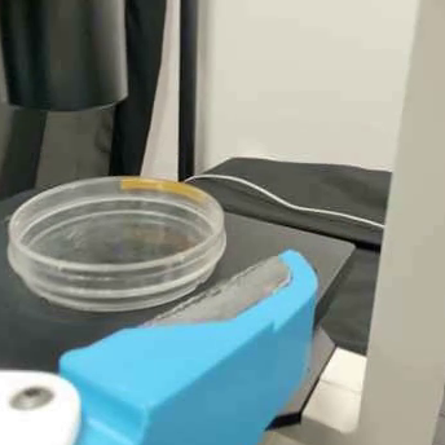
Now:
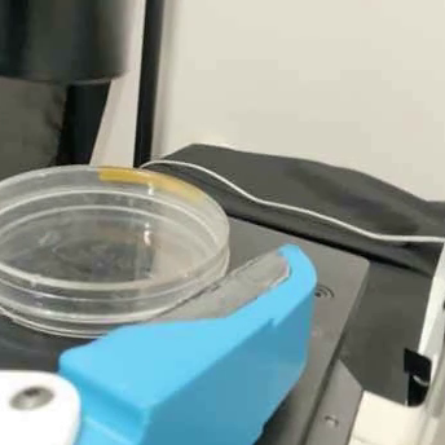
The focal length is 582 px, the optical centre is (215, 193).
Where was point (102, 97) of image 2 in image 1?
[146, 122]
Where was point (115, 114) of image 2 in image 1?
[159, 135]
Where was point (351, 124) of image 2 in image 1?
[380, 128]
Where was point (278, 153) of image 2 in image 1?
[313, 160]
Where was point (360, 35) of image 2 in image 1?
[382, 42]
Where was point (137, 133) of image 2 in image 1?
[180, 151]
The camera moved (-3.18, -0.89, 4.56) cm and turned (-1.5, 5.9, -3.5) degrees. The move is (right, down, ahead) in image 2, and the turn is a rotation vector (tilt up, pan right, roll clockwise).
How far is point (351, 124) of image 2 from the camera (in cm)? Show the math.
In image 1: (380, 128)
Lens distortion: small
Corrected for the turn = (380, 128) rotated by (1.5, -5.9, 3.5) degrees = (321, 122)
Disparity in x = 321 - 351 = -30 px
Pixels from centre = 321 - 215 = 106 px
Depth = (focal length * move right - pixels from centre * move ahead) / disparity = (582 * (-3.18) - 106 * 4.56) / (-30) = (-1850.76 - 483.36) / (-30) = -2334.12 / (-30) = 77.8 cm
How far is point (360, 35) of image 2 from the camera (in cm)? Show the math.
In image 1: (382, 42)
Lens distortion: small
Corrected for the turn = (382, 42) rotated by (1.5, -5.9, 3.5) degrees = (329, 38)
Disparity in x = 329 - 360 = -31 px
Pixels from centre = 329 - 215 = 114 px
Depth = (focal length * move right - pixels from centre * move ahead) / disparity = (582 * (-3.18) - 114 * 4.56) / (-31) = (-1850.76 - 519.84) / (-31) = -2370.6 / (-31) = 76.5 cm
